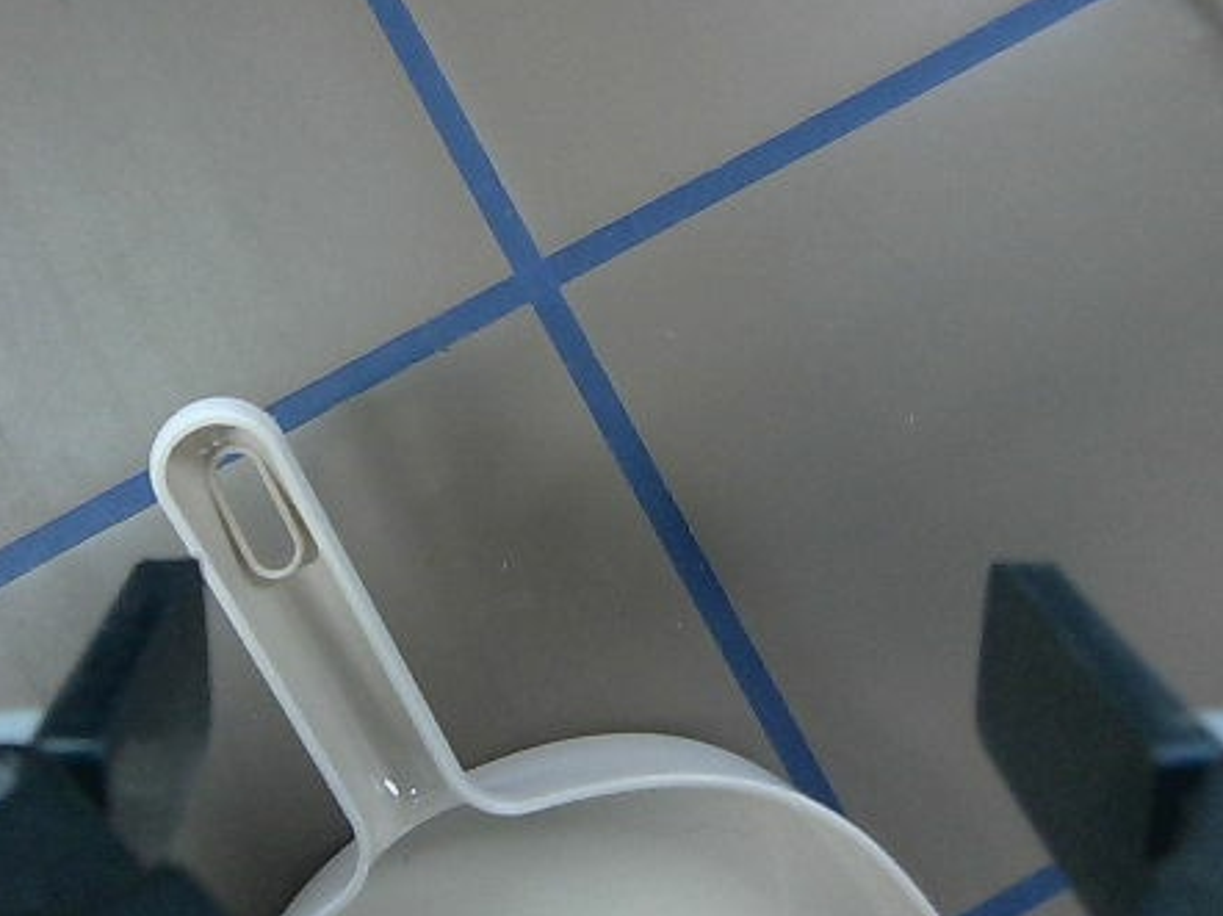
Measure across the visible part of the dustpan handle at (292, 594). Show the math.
True size ≈ 13.8 cm
Opposite edges: (186, 407), (422, 820)
Size in the image = √((422 - 186)² + (820 - 407)²) = 476 px
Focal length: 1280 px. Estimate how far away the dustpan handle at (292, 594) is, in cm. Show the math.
Distance from the camera = focal length × true size / size in the image = 1280 × 13.8 / 476 = 37.1 cm
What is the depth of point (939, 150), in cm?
39.4
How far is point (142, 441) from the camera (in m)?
0.373
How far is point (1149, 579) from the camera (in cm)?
38.6
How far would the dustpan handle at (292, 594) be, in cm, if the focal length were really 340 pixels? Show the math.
Distance from the camera = focal length × true size / size in the image = 340 × 13.8 / 476 = 9.9 cm
